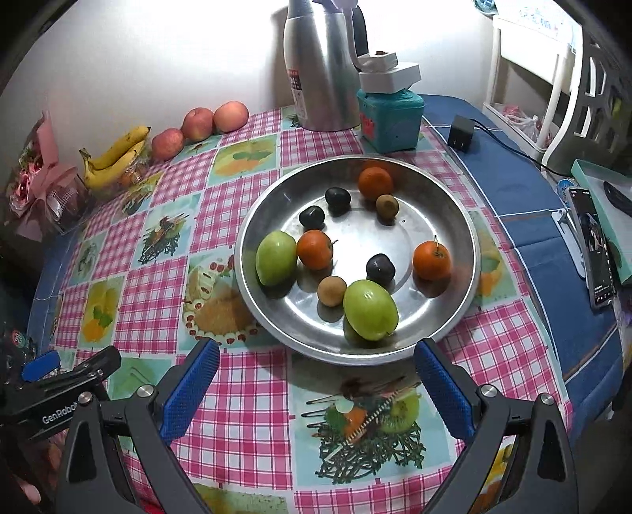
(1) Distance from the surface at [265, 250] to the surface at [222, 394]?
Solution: 139mm
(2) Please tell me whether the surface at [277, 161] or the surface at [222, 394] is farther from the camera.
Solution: The surface at [277, 161]
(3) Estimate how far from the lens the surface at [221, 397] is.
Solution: 185mm
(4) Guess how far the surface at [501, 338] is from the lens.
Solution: 168mm
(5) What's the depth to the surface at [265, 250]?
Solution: 219mm
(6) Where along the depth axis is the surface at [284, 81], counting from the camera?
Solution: 402mm
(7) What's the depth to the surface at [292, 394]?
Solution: 180mm
